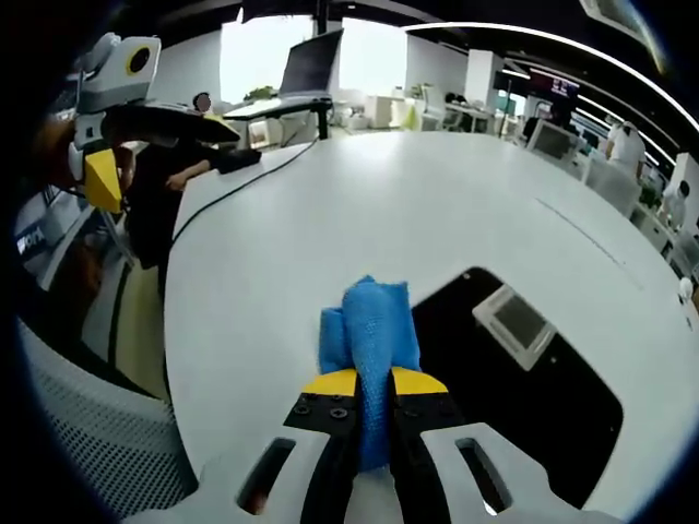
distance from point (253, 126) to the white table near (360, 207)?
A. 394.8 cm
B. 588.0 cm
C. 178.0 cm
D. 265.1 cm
A
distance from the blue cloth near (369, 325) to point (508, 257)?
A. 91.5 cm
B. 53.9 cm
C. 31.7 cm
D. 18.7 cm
D
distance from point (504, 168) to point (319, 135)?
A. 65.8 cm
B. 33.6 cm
A
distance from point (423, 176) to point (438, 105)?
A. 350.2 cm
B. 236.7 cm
A
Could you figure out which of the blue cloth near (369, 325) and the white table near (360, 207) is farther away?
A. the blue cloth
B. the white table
B
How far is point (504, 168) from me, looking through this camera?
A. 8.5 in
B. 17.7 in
B
